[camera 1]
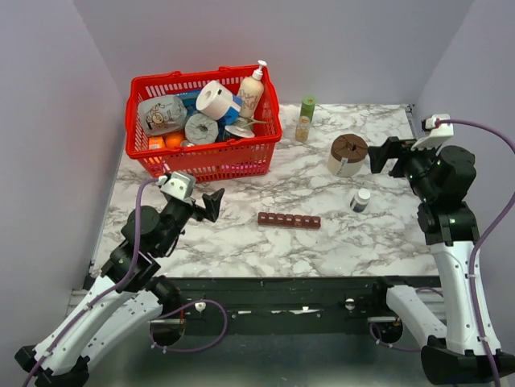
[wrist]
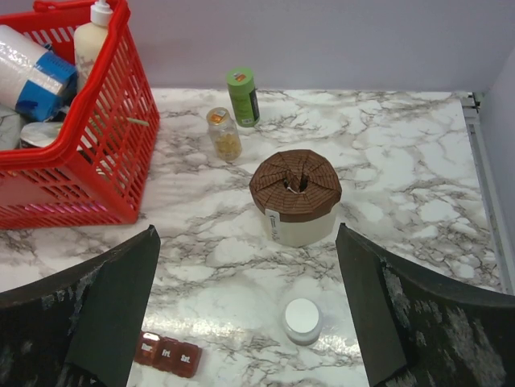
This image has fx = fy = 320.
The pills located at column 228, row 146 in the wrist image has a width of 0.049 m.
